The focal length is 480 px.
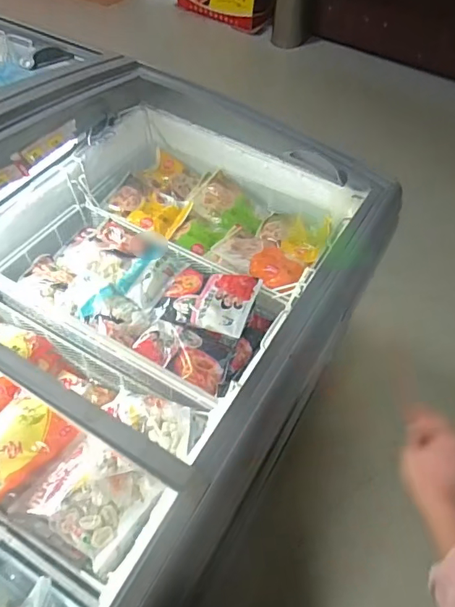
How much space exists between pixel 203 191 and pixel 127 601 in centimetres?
98.7

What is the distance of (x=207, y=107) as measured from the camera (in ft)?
4.036

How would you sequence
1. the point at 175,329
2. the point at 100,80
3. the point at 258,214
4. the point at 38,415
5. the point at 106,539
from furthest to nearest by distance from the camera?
the point at 258,214
the point at 100,80
the point at 175,329
the point at 38,415
the point at 106,539

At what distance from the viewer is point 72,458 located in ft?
2.823

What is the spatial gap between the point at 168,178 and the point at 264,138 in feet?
0.991

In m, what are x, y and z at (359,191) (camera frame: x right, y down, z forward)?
(0.317, -0.270, 1.154)

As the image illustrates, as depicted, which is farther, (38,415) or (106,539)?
(38,415)

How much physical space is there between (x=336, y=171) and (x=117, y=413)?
71.4 centimetres

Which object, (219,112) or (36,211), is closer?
(36,211)

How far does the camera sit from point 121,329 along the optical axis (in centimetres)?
102.9

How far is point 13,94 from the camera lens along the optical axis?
1013 mm

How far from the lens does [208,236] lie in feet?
4.019

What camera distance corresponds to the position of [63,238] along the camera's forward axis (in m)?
1.194

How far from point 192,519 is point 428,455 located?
0.968 feet

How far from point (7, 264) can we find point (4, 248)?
0.039 meters

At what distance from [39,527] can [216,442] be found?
385mm

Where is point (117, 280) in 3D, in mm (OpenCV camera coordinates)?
(-254, -53, 1103)

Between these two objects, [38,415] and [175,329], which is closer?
[38,415]

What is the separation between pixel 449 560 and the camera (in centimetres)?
42.2

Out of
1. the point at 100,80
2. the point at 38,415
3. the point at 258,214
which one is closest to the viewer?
the point at 38,415

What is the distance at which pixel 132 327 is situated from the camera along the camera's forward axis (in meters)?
1.030

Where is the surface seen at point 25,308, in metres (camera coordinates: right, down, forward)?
(-0.439, 0.011, 1.042)

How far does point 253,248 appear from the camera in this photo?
1189mm
